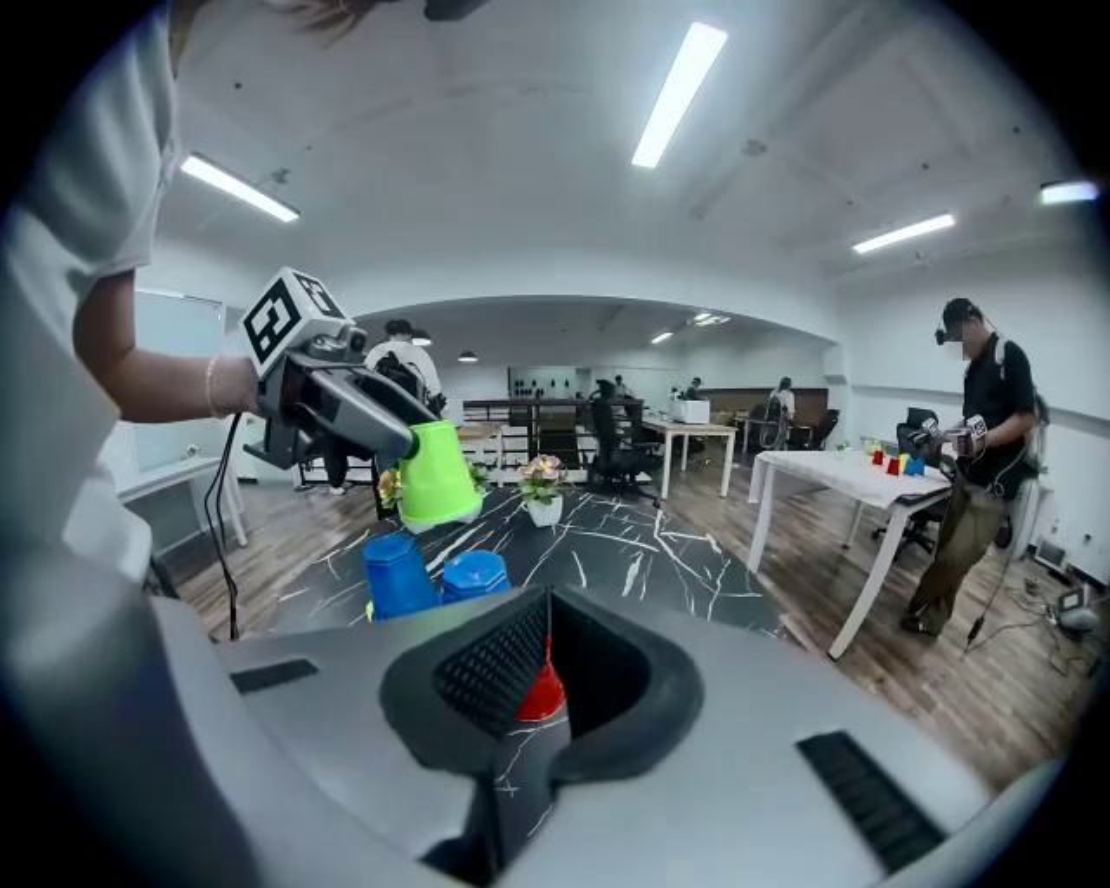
Can u tell how long the green cup at 441,495 is
[A] 1 inch
[B] 3 inches
[C] 14 inches
[D] 6 inches
[B] 3 inches
Determine the physical width of the green cup at 441,495.
[A] 4 inches
[B] 2 inches
[C] 3 inches
[B] 2 inches
At what distance from the camera does the green cup at 441,495 appear?
[A] 4 inches
[B] 8 inches
[B] 8 inches
Measure the straight-line distance from the blue cup at 472,574 to the green cup at 441,495. A rough figure will do.
3 inches
What distance separates the blue cup at 472,574 from the camera?
[A] 1 inch
[B] 2 inches
[C] 7 inches
[D] 3 inches
[C] 7 inches
